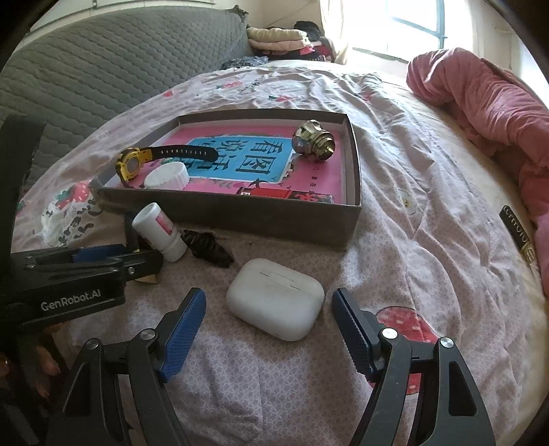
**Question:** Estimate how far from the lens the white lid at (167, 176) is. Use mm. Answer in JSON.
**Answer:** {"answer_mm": 192}

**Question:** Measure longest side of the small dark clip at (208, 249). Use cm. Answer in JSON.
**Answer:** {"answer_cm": 4}

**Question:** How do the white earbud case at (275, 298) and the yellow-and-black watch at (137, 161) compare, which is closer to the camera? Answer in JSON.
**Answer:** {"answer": "white earbud case"}

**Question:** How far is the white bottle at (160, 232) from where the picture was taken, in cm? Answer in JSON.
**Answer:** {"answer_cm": 14}

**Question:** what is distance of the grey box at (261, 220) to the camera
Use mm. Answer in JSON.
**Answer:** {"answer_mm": 152}

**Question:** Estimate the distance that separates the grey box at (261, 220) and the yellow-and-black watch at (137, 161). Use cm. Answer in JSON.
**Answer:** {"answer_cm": 21}

